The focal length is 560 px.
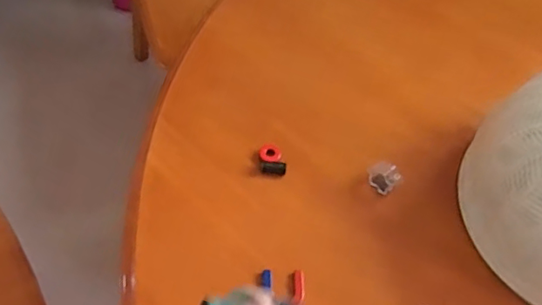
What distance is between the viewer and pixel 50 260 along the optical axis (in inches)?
66.12

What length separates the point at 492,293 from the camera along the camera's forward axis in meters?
0.506

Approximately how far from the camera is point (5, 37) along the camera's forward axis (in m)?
1.669

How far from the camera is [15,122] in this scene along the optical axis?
1.660m

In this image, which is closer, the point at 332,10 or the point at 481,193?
the point at 481,193

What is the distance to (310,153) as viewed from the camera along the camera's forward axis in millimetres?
569

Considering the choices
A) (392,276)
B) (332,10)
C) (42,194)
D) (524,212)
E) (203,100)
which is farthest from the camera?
(42,194)

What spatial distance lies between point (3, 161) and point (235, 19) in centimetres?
126.3

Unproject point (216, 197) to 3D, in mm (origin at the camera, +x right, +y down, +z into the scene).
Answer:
(-52, 43, 534)

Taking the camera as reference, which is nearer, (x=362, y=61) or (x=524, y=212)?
(x=524, y=212)

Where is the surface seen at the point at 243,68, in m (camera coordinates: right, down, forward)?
(-0.031, -0.095, 0.627)

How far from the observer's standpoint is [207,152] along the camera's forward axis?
56.0cm

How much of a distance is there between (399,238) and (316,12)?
0.302 metres

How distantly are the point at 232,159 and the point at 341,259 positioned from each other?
5.70 inches

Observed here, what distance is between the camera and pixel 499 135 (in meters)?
0.483

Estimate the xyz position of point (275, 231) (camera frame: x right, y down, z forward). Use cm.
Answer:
(0.4, 7.4, 52.2)

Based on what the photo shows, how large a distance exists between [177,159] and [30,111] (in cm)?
129.0

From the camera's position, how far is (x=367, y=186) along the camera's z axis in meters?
0.553

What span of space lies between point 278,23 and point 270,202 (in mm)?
241

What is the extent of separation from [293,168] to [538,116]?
0.227 m

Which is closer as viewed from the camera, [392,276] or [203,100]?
[392,276]

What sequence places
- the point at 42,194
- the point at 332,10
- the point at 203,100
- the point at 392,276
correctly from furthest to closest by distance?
the point at 42,194
the point at 332,10
the point at 203,100
the point at 392,276

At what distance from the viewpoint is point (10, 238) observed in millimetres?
829
